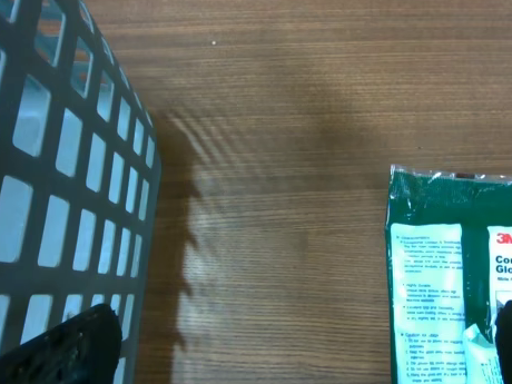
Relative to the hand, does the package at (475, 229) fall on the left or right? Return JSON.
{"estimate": "right"}
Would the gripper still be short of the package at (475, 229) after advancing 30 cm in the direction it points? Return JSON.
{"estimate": false}
